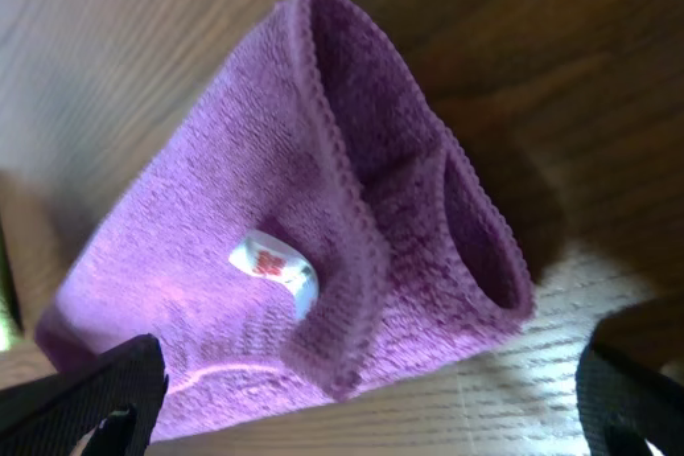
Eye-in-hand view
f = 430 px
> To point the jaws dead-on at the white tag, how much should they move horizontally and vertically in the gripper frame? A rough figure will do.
29 mm to the left; 12 mm up.
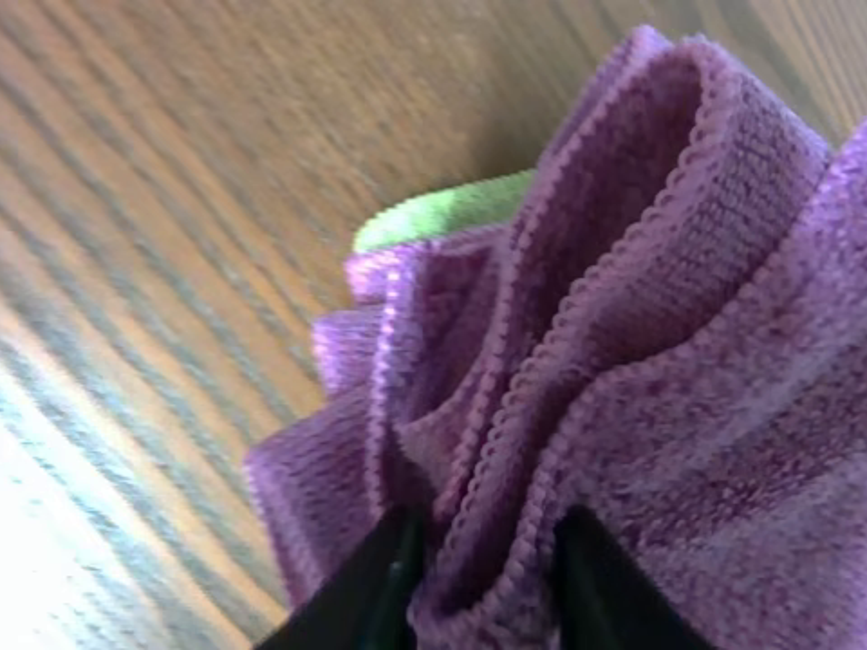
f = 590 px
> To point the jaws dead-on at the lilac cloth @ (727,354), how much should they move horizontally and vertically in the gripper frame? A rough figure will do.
40 mm to the right; 27 mm up.
